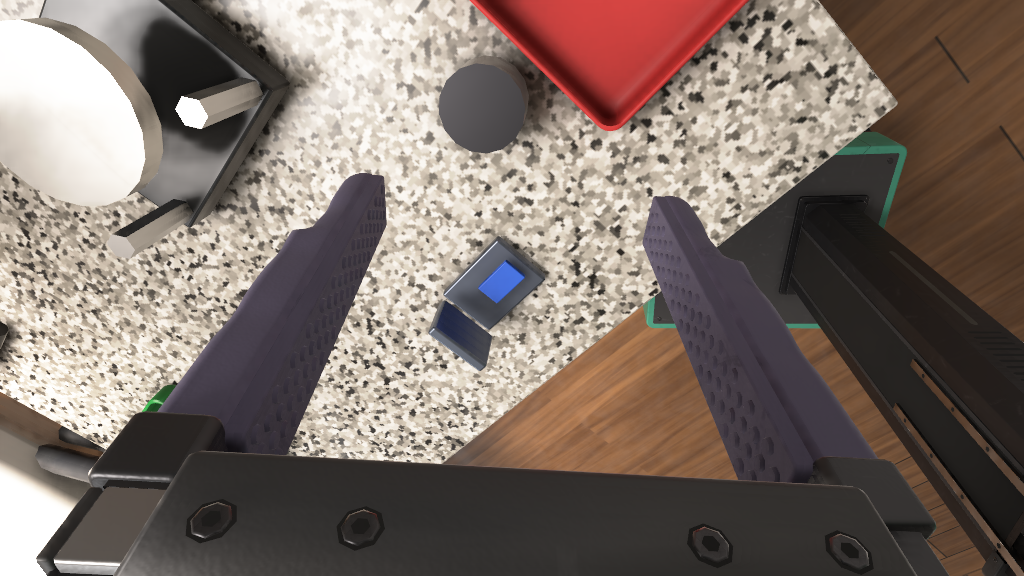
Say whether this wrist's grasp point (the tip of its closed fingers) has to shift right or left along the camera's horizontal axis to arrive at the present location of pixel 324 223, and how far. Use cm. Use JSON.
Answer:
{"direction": "left", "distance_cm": 4.8}

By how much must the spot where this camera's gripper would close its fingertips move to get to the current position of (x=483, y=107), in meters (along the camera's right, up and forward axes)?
(-0.017, 0.074, 0.127)

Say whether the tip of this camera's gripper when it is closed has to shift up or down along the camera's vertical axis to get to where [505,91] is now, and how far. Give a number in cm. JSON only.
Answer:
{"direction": "up", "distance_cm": 8.1}

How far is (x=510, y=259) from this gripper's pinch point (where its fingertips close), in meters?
0.200

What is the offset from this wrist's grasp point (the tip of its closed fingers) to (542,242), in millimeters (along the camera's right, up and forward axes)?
(19, 7, 200)

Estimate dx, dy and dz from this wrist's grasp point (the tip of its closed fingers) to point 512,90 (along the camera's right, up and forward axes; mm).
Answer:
(-2, 82, 121)

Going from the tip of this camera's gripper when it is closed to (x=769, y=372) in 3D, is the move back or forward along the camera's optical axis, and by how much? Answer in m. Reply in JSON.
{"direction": "back", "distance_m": 0.070}

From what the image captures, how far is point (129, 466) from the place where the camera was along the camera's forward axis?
68 mm

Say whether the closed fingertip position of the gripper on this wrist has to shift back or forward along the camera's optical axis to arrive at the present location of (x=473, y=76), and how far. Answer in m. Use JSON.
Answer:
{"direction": "forward", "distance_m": 0.119}

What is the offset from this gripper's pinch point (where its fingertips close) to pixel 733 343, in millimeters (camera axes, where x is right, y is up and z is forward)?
(41, -35, -62)

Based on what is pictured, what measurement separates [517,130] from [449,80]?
4.5cm

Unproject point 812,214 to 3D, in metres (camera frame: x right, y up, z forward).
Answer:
(0.560, 0.137, 1.000)

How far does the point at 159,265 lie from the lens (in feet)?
1.328

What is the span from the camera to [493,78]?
11.22 inches

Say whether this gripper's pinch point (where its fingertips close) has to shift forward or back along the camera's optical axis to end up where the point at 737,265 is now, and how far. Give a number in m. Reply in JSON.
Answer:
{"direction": "back", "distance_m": 0.037}

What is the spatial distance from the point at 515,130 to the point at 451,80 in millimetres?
43

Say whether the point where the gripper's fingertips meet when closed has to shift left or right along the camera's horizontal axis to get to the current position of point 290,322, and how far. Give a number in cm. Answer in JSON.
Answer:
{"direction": "left", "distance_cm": 4.3}

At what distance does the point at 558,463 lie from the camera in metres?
1.784

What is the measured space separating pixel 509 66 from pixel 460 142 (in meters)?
0.050

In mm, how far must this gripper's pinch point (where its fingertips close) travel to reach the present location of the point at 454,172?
191
